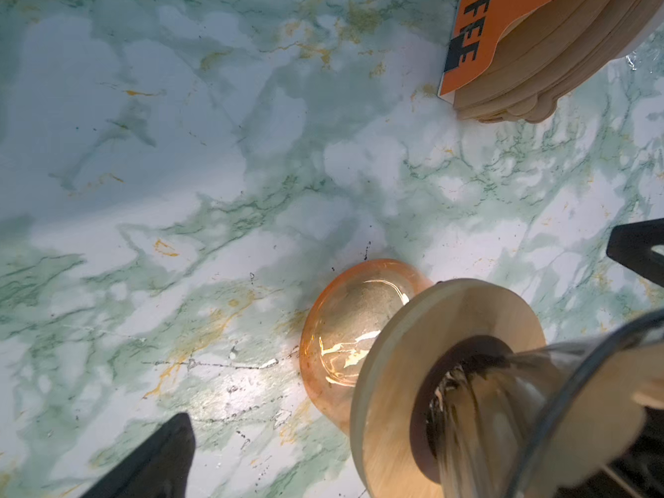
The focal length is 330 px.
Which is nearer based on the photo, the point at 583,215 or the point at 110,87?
the point at 110,87

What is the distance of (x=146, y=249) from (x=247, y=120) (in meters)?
0.082

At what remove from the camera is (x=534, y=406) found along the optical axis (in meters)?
0.073

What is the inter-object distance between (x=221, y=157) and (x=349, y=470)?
216 mm

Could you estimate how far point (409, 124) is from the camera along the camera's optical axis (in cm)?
21.9

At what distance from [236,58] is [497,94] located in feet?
0.530

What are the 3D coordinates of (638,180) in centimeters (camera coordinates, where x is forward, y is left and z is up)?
(31.8, -31.5, 6.5)

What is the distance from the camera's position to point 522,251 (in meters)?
0.273

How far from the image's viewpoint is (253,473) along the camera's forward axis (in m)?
0.217

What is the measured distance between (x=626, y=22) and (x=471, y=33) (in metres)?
0.083

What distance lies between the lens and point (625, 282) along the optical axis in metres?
0.332

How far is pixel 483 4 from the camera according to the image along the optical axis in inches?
7.80

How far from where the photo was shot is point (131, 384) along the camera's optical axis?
0.609 ft

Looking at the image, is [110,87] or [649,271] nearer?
[649,271]

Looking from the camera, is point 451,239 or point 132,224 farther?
point 451,239

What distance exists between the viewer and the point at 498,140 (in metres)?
0.247

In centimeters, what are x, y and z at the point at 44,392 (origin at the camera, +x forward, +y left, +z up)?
(17.3, 13.7, -6.4)
